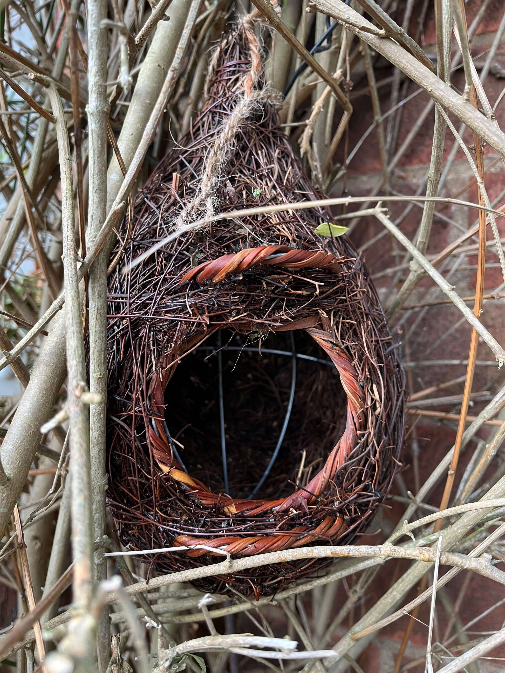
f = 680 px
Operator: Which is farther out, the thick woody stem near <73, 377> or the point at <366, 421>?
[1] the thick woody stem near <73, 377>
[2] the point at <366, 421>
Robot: 2
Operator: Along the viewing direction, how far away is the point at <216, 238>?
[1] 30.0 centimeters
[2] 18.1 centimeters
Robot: 1
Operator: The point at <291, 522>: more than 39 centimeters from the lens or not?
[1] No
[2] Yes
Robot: 1
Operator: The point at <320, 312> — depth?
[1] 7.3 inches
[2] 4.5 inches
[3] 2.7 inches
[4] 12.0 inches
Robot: 4
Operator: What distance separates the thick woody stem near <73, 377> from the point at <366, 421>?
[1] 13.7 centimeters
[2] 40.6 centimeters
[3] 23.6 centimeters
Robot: 1
